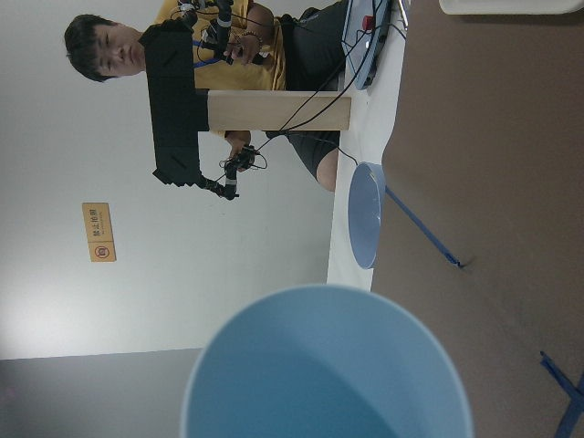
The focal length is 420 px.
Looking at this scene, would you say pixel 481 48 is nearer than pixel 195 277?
Yes

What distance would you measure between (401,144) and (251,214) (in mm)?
2065

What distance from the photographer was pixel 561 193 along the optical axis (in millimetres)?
300

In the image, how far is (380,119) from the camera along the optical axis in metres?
0.941

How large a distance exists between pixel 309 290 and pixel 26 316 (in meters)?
2.994

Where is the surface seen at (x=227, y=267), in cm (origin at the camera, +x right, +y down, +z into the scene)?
(-41.3, 29.6, 270.3)

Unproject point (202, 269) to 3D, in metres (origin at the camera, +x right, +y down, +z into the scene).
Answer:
(-0.571, 0.305, 2.681)

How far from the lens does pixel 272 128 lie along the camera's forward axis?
117.4 cm

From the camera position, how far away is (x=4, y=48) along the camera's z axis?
2.111 meters

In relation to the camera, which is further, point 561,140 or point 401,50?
point 401,50

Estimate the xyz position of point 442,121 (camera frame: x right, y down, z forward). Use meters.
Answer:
(0.165, -0.110, 0.468)

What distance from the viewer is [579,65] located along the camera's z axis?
28.0cm

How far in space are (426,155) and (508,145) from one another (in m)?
0.153

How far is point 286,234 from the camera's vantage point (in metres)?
2.685

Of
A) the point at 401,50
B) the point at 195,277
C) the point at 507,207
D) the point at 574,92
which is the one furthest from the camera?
the point at 195,277

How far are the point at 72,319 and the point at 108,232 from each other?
25.88 inches

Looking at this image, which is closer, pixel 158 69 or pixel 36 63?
pixel 158 69

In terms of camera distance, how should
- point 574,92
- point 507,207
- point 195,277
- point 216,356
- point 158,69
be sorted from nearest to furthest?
point 216,356, point 574,92, point 507,207, point 158,69, point 195,277

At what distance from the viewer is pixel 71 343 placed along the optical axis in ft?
8.973

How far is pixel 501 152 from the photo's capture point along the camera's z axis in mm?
366

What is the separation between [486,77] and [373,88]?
2.027 feet

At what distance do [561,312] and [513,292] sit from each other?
0.175 ft

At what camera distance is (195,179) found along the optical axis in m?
1.211
